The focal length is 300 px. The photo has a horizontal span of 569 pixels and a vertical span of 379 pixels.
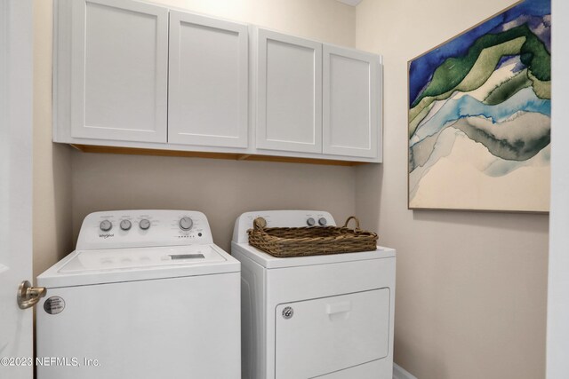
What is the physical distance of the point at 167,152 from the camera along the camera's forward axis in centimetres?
176

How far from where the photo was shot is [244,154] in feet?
5.75

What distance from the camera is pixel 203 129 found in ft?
5.23

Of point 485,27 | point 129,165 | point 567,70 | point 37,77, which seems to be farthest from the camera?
point 129,165

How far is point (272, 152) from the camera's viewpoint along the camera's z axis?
1.75 metres

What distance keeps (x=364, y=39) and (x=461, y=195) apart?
1.43m

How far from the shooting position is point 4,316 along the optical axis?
2.15 feet

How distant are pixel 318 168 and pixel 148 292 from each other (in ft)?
4.89

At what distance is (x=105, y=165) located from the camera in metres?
1.71

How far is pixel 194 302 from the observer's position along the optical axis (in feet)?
3.78

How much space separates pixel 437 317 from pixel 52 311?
5.84ft

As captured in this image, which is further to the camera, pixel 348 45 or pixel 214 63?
pixel 348 45

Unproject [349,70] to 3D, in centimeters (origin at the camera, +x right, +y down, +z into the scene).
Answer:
(43, -79, 196)

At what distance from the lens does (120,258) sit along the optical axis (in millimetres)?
1290

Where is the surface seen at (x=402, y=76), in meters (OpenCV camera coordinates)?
(0.76, -0.72, 1.91)

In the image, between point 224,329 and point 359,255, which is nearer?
point 224,329

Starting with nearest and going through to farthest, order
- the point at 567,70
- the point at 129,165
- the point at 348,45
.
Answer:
the point at 567,70
the point at 129,165
the point at 348,45

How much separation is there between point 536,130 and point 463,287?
0.81 metres

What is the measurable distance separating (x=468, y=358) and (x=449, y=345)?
11 centimetres

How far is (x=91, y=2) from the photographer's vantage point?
4.56 feet

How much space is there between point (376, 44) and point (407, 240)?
1.39 metres

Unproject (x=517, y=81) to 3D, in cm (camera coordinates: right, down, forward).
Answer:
(100, -46, 128)

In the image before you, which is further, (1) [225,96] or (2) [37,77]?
(1) [225,96]
